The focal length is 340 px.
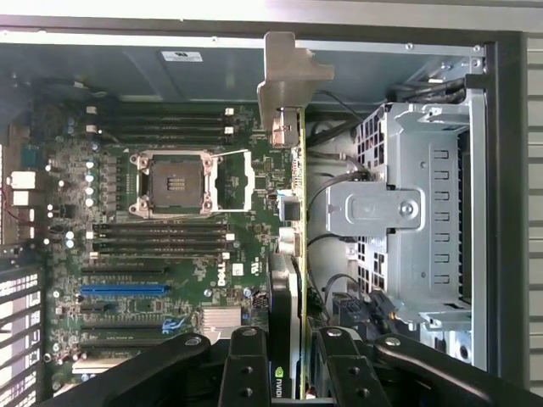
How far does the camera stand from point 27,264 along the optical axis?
13.58 inches

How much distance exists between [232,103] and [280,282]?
0.922ft

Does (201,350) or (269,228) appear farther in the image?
(269,228)

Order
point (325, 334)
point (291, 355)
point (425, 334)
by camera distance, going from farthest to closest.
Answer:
point (425, 334), point (291, 355), point (325, 334)

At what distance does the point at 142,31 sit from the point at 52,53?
0.085 metres

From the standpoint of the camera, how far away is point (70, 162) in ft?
1.201

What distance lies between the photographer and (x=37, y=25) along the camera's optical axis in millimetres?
222

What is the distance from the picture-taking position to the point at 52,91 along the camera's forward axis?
0.335 meters

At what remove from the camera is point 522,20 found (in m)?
0.392

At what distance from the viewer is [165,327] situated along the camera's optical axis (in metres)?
0.354

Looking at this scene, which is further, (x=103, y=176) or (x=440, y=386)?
(x=103, y=176)

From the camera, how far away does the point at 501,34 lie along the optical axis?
0.782 ft

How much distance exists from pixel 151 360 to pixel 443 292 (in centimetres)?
28.5

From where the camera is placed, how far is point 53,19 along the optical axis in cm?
22.2

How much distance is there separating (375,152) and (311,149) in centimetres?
8.4

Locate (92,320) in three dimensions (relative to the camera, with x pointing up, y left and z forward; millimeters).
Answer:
(-124, 197, 364)

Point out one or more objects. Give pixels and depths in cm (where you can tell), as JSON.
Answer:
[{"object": "empty CPU socket", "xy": [181, 181], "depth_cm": 37.0}, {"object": "gpu", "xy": [293, 247]}, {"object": "drive cage", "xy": [424, 212], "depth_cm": 30.2}, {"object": "green motherboard", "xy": [170, 212], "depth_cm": 36.9}]

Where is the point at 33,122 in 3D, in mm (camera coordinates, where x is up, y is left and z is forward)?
(91, 255, 355)
